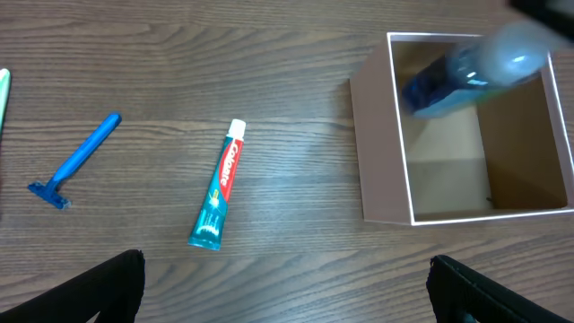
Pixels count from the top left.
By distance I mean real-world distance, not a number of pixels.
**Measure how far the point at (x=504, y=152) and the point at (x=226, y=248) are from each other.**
0.361 meters.

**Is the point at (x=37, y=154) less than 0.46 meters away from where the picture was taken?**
Yes.

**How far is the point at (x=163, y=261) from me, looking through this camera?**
0.312 meters.

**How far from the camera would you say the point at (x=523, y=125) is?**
0.336 meters.

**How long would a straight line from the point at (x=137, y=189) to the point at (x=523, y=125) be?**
0.447 meters.

